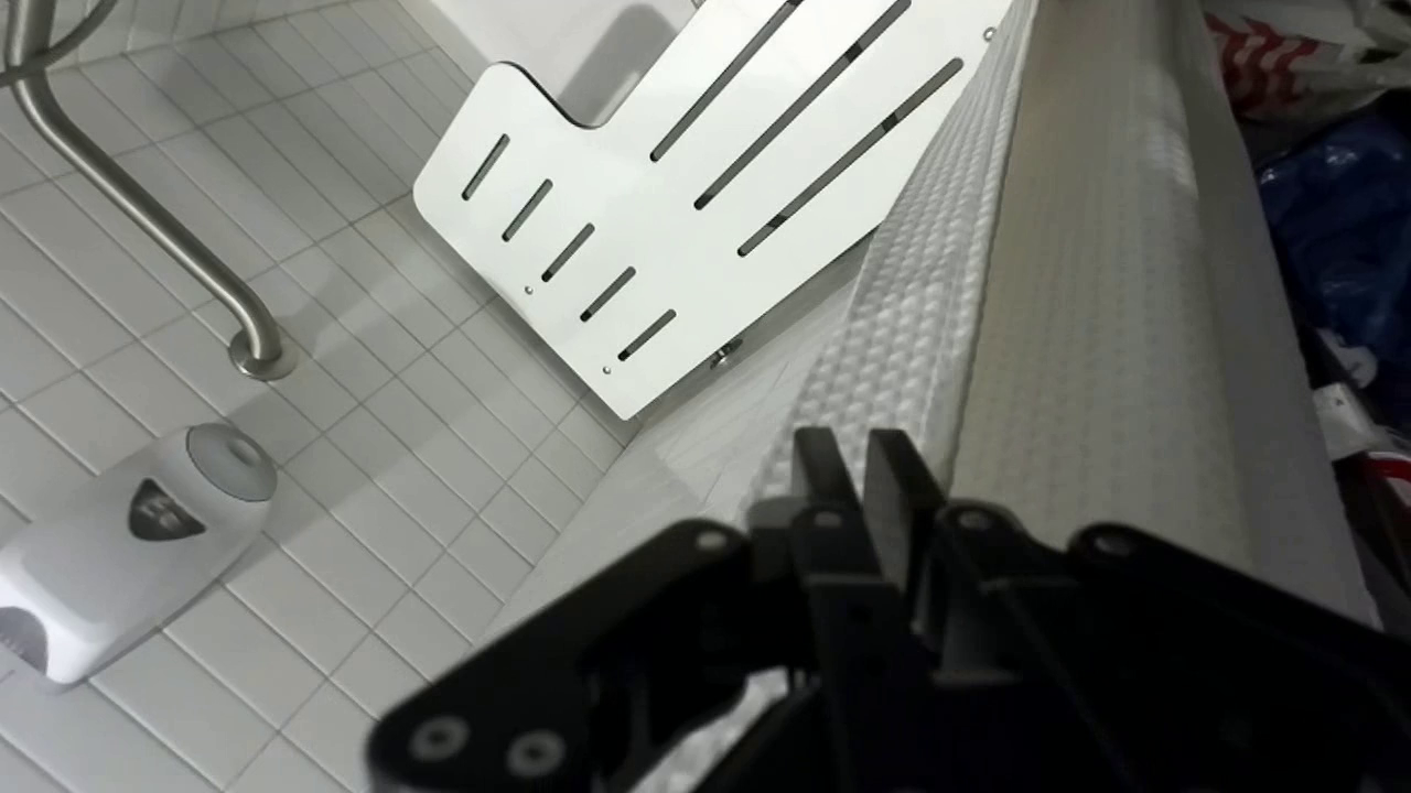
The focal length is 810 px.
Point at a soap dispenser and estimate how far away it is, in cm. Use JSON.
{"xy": [98, 572], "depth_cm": 75.1}
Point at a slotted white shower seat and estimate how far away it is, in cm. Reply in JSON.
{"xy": [650, 231], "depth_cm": 118.5}
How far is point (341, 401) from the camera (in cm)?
112.2
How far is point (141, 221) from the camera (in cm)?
101.8
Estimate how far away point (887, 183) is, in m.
1.02
